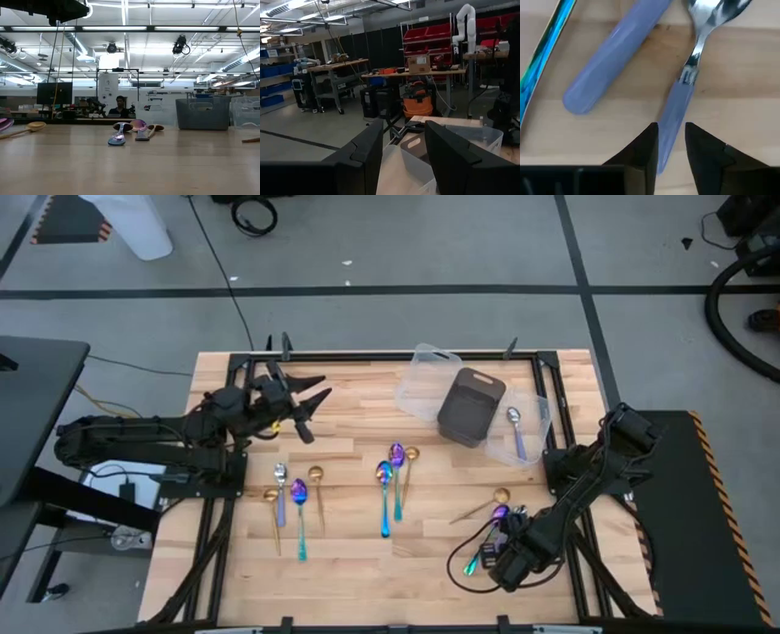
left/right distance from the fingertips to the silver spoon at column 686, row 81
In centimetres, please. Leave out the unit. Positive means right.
0.7
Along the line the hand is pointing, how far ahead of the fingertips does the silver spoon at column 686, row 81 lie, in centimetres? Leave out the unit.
0.6
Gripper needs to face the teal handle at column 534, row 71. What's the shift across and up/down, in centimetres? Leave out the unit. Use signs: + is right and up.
(-7.5, 3.7)
